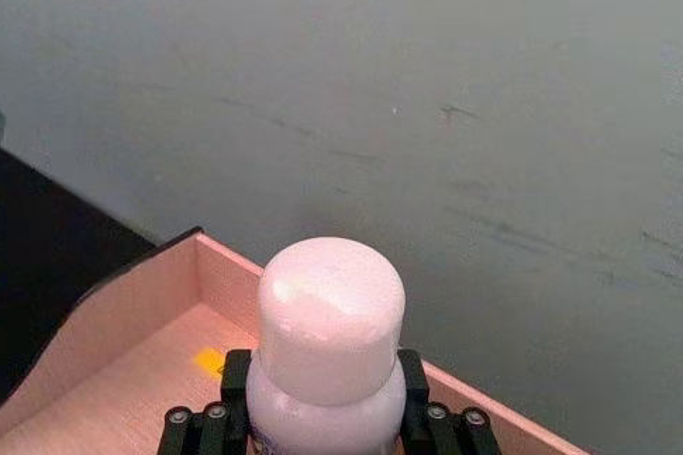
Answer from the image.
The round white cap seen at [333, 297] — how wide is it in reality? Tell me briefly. Close to 3.1 cm.
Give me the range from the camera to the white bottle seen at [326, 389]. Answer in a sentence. The white bottle seen at [326, 389] sits about 12.2 cm away.
